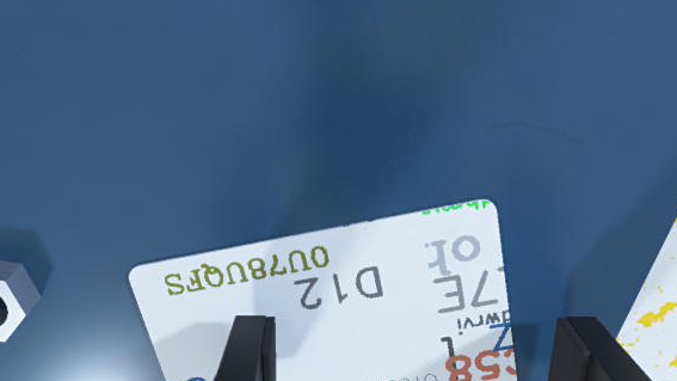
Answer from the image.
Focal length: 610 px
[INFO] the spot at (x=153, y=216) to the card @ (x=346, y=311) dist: 2.0 inches
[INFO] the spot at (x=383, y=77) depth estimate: 5.0 inches
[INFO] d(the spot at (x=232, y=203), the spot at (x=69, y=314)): 2.0 inches
